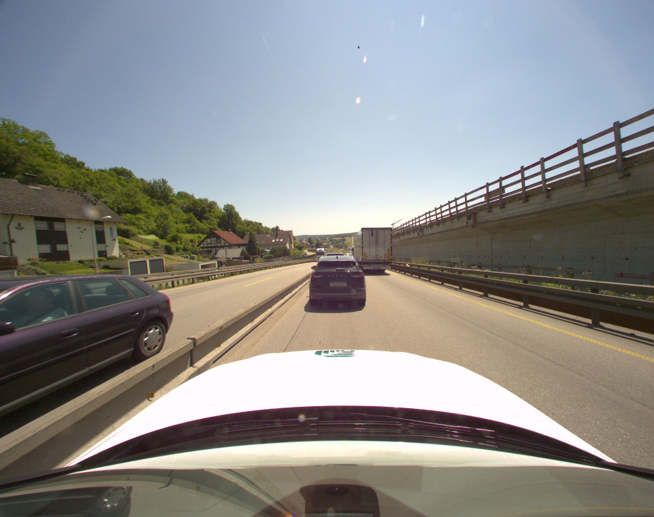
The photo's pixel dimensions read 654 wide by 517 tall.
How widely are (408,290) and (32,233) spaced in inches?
1665

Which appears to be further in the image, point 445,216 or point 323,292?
point 445,216

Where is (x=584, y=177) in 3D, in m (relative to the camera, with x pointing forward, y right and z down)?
(8.69, 8.97, -2.80)

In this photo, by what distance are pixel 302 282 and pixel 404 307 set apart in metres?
6.72

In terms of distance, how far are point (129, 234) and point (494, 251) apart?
229 feet

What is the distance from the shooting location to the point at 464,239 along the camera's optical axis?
63.8 ft

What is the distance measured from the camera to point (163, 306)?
4115mm

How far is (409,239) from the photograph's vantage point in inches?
1236

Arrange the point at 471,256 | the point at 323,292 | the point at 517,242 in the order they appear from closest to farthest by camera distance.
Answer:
the point at 323,292 < the point at 517,242 < the point at 471,256

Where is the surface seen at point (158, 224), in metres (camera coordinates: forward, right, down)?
(66.91, -47.21, -8.83)

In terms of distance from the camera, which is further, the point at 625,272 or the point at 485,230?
the point at 485,230

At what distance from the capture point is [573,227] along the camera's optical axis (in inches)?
409

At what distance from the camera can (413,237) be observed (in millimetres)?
29364

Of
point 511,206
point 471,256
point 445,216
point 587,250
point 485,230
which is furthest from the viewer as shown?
point 445,216

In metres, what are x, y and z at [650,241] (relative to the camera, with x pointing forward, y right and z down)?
(7.88, 10.26, -0.48)

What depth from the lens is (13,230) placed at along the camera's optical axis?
88.3ft

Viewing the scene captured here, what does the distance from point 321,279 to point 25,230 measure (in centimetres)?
4051

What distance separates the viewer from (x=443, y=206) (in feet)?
66.3

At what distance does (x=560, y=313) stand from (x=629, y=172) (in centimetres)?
518

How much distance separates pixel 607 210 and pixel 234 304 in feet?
44.3

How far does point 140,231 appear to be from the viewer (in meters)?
60.6

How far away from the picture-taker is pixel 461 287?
11.5 metres

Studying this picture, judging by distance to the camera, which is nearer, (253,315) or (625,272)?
(253,315)
